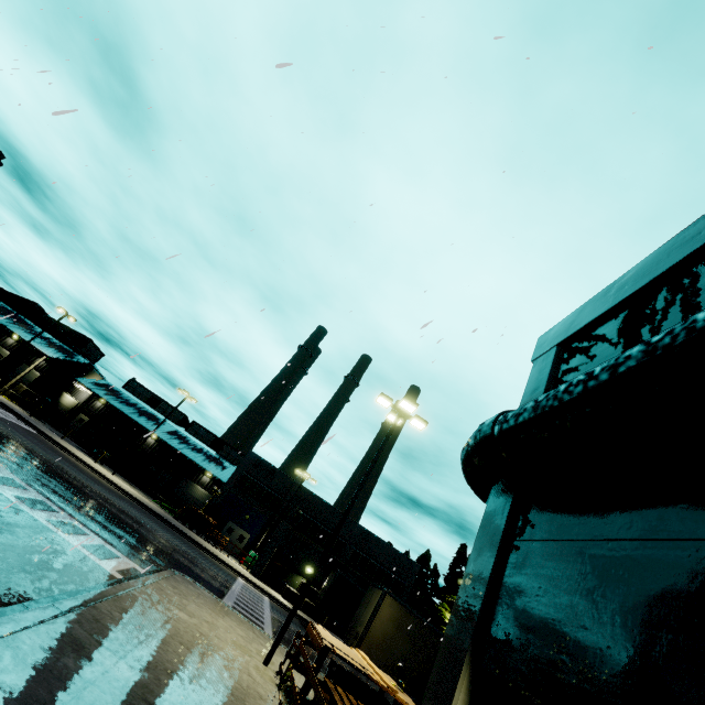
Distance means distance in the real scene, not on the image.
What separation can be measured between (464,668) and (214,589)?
53.9 ft

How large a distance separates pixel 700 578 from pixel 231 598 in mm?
20674

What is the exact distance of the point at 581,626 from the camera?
4.34 meters

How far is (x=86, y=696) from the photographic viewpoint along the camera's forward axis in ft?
15.5

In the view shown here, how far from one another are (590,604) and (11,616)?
806 centimetres

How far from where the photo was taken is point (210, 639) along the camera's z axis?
385 inches

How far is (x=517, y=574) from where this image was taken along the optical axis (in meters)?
5.87

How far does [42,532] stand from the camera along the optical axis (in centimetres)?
993

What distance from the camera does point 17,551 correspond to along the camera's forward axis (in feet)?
26.1

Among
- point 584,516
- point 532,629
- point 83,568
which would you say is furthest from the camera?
point 83,568

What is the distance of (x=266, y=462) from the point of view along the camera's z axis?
44.2 meters

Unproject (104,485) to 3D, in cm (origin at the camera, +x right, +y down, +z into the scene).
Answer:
(-1853, 990, 2630)

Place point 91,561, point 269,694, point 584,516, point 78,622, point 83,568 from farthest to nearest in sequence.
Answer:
point 91,561
point 83,568
point 269,694
point 78,622
point 584,516

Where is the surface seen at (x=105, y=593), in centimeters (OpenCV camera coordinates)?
(-563, 548, 802)

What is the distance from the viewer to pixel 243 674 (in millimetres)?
8984

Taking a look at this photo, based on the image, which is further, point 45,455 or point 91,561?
point 45,455

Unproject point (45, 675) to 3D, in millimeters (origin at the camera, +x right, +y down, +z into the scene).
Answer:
(-3991, 4206, 4586)

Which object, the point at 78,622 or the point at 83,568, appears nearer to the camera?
the point at 78,622

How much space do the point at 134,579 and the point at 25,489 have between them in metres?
6.22

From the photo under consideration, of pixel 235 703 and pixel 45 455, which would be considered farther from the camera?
pixel 45 455

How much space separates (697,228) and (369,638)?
1835cm

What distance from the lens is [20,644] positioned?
15.8ft

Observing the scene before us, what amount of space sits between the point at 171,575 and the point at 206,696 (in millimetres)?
7911
